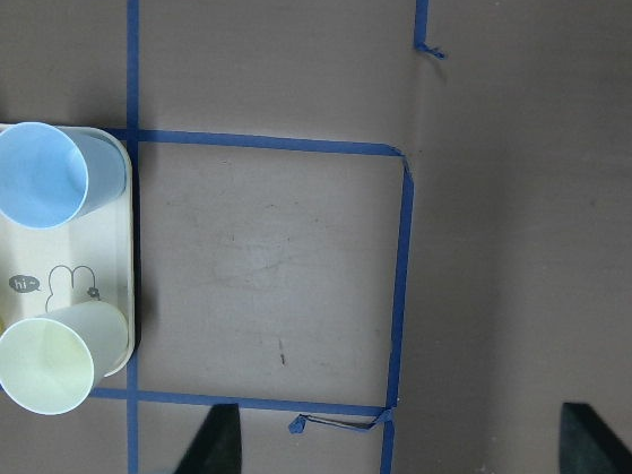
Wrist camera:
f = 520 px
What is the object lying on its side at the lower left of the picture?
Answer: A pale, whitish-green cup
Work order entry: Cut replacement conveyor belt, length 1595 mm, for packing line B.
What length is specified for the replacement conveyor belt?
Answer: 1595 mm
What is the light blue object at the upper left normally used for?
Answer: It is normally used for holding drinks.
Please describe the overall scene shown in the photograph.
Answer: A greyish-brown surface is marked with strips of blue tape that form a rectangle near the centre. At the left edge, a light blue cup and a pale whitish-green cup lie on their sides on a white tray decorated with a simple drawing and the word "hi". Two dark gripper fingers are visible along the bottom edge.
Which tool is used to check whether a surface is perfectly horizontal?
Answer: A spirit level
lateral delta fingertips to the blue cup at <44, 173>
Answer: Roughly 27.9 cm left for the blue cup at <44, 173>.
